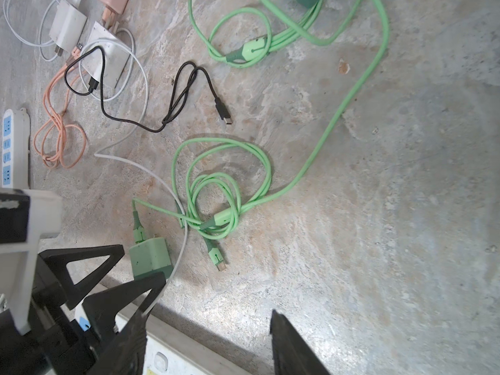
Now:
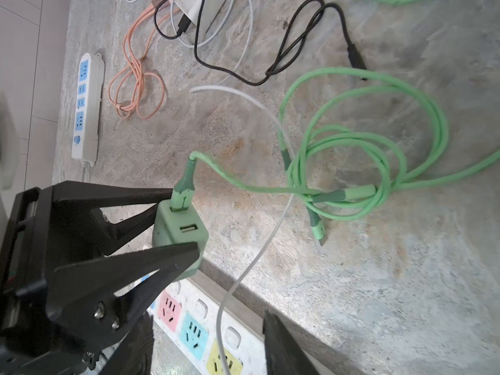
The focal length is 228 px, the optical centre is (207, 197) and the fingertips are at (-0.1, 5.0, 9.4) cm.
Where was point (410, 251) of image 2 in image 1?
[279, 253]
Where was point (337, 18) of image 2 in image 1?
[205, 78]
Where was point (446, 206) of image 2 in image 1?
[294, 215]
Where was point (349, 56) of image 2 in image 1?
[216, 107]
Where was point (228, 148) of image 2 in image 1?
[144, 187]
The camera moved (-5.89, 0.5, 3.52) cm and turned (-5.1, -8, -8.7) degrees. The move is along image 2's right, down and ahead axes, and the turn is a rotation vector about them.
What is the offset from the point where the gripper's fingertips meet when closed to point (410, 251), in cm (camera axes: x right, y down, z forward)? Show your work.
In image 1: (279, 253)
Lens distortion: small
Without the rotation = (279, 253) rotated by (5.1, 8, 8.7) degrees = (306, 247)
Parallax in x = 306 - 410 = -104 px
Pixels from centre = 306 - 207 = 99 px
Depth = (focal length * move right - pixels from centre * move ahead) / parallax = (228 * (-5.89) - 99 * 3.52) / (-104) = (-1342.92 - 348.48) / (-104) = -1691.4 / (-104) = 16.3 cm
Right of the camera ≈ 14.6 cm
Down from the camera ≈ 3.6 cm
Offset = (right, down, depth) - fingertips = (14.6, 3.6, 16.3) - (-0.1, 5.0, 9.4) = (14.7, -1.4, 6.9) cm
Would closing now pinch that exact spot? no
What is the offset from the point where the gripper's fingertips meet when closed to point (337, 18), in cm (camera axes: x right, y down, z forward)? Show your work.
In image 1: (205, 78)
Lens distortion: small
Without the rotation = (205, 78) rotated by (5.1, 8, 8.7) degrees = (259, 53)
Parallax in x = 259 - 337 = -78 px
Pixels from centre = 259 - 207 = 52 px
Depth = (focal length * move right - pixels from centre * move ahead) / parallax = (228 * (-5.89) - 52 * 3.52) / (-78) = (-1342.92 - 183.04) / (-78) = -1525.96 / (-78) = 19.6 cm
Right of the camera ≈ 11.2 cm
Down from the camera ≈ -14.4 cm
Offset = (right, down, depth) - fingertips = (11.2, -14.4, 19.6) - (-0.1, 5.0, 9.4) = (11.3, -19.4, 10.2) cm
Would closing now pinch that exact spot? no
